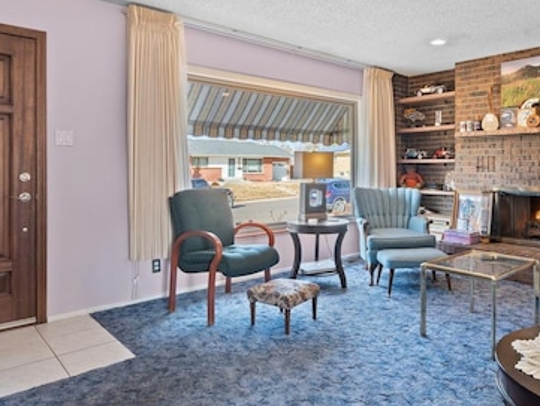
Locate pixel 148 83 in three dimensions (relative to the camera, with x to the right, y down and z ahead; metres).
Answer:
(-0.99, -1.02, 3.81)

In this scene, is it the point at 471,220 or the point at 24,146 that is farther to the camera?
the point at 471,220

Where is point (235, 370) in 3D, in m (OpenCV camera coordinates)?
(-0.17, 0.94, 2.64)

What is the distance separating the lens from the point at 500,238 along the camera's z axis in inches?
181

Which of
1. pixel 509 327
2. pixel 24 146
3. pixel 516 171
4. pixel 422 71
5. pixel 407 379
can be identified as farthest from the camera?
pixel 422 71

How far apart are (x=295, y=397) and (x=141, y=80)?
275 centimetres

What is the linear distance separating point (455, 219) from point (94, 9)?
13.6 ft

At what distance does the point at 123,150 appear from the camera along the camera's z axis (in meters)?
3.81

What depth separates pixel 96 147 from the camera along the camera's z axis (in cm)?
370

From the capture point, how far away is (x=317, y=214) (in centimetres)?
434

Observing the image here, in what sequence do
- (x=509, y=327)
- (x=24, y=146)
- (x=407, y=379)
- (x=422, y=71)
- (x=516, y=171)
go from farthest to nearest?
(x=422, y=71), (x=516, y=171), (x=24, y=146), (x=509, y=327), (x=407, y=379)

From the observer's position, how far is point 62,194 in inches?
142

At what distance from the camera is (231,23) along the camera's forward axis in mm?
3973

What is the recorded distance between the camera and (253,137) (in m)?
4.85

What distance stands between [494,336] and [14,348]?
3.05 meters

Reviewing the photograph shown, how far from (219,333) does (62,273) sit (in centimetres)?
134

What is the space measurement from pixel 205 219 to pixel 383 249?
5.37 feet

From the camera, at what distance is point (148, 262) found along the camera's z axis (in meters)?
4.04

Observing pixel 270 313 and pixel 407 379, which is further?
pixel 270 313

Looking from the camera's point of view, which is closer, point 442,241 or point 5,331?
point 5,331

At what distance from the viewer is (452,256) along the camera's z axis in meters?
3.25

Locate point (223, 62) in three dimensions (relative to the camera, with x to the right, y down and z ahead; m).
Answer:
(-0.43, -1.39, 4.30)

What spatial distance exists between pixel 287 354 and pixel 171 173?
194 cm
